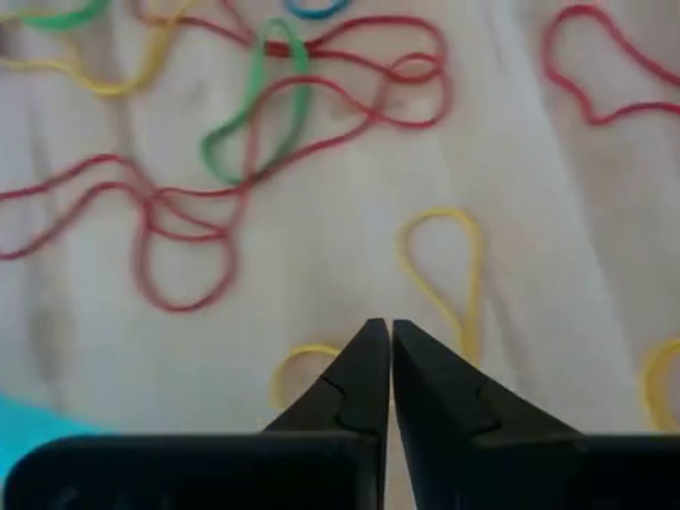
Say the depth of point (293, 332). 191 mm
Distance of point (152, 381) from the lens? 195 mm
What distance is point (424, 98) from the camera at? 196 mm
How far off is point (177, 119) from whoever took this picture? 207 mm
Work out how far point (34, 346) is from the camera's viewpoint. 202 mm
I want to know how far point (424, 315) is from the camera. 186 mm
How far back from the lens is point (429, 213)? 191 mm
